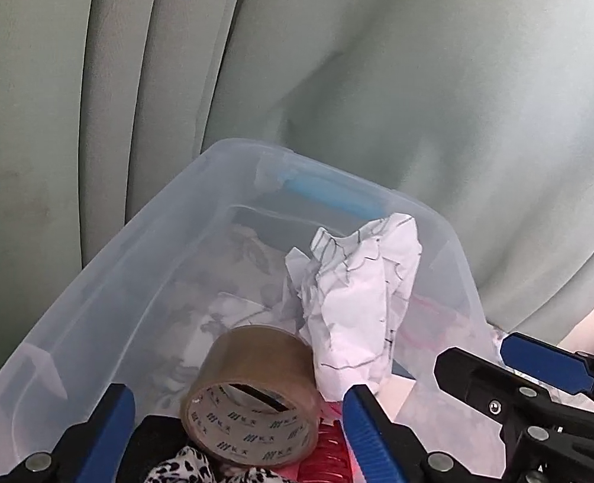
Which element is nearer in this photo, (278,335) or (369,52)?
(278,335)

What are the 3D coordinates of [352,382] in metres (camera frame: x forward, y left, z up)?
(0.169, -0.029, -0.068)

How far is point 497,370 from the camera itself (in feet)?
0.37

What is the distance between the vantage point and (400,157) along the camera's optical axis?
0.36m

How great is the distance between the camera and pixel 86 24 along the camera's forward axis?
0.501 feet

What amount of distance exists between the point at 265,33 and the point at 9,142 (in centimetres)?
24.0

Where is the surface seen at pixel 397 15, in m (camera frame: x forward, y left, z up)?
(0.278, -0.099, 0.208)

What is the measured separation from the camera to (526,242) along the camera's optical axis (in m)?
0.37

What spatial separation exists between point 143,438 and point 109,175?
192 mm

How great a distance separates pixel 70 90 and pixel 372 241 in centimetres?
18.7

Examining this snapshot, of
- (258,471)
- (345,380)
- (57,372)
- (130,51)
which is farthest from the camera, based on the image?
(130,51)

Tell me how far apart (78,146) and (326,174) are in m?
0.19

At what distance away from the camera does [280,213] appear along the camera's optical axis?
1.028ft

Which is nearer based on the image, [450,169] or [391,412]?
[391,412]

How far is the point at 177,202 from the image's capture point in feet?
0.63

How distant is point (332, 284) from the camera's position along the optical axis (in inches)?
7.04

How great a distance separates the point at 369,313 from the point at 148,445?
0.495ft

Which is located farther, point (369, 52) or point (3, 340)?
point (369, 52)

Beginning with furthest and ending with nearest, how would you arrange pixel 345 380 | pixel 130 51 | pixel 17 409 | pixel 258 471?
pixel 130 51, pixel 345 380, pixel 258 471, pixel 17 409

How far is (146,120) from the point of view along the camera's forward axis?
261mm

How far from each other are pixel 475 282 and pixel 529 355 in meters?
0.29

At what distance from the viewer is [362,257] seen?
0.18m

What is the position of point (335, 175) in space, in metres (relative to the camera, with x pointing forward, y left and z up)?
(0.291, -0.032, 0.054)
